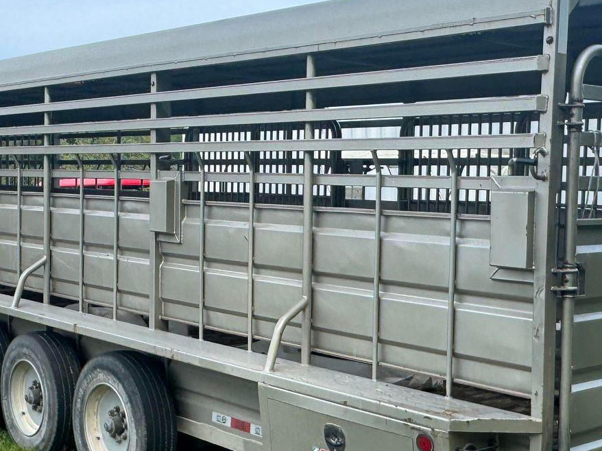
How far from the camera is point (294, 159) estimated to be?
5.35m

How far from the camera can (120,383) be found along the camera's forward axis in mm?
5166

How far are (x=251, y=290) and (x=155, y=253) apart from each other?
83cm

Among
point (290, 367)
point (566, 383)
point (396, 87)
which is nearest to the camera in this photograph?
point (566, 383)

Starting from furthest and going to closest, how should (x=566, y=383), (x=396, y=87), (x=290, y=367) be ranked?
(x=396, y=87) → (x=290, y=367) → (x=566, y=383)

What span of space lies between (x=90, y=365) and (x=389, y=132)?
490cm

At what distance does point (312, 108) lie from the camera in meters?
4.29

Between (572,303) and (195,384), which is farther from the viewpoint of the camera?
(195,384)

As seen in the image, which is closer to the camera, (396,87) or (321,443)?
(321,443)

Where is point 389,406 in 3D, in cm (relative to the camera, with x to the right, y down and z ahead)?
(34, 70, 377)

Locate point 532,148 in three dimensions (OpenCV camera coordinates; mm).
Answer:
(832, -277, 3573)

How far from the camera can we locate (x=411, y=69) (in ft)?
12.6

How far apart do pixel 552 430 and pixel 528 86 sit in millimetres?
2292

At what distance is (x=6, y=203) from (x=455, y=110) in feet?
12.9

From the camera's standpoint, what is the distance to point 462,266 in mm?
3813

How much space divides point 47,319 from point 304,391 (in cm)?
233

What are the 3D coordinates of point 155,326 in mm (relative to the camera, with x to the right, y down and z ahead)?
(-796, 555, 5303)

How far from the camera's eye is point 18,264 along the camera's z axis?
6459mm

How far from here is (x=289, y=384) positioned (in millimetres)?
4175

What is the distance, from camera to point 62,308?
6.04 metres

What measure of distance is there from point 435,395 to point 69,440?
2795 mm

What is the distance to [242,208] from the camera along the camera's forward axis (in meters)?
4.75
